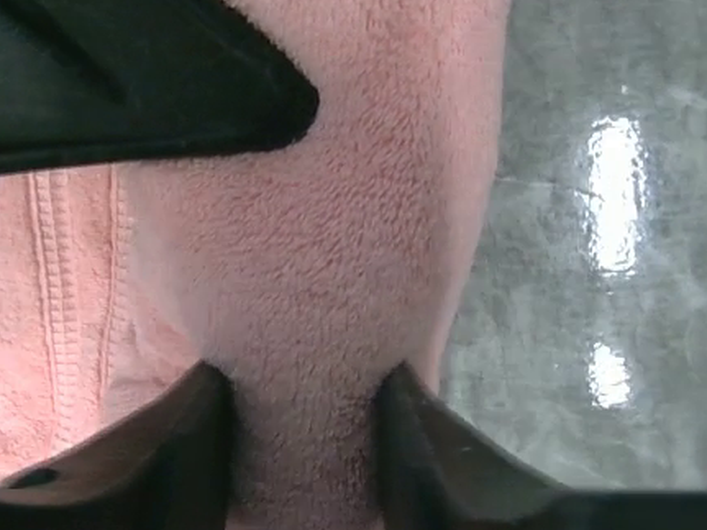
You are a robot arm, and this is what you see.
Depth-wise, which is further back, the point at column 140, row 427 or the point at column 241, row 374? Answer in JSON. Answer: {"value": "point at column 241, row 374"}
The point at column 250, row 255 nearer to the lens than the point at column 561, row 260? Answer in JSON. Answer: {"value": true}
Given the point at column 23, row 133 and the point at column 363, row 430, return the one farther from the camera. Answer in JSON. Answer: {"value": "point at column 363, row 430"}
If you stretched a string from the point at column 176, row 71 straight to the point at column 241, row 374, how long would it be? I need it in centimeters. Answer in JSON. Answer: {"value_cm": 5.8}
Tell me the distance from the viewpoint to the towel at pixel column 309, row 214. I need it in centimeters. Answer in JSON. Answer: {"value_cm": 12.5}
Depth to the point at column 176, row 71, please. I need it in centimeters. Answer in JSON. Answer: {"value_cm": 11.1}
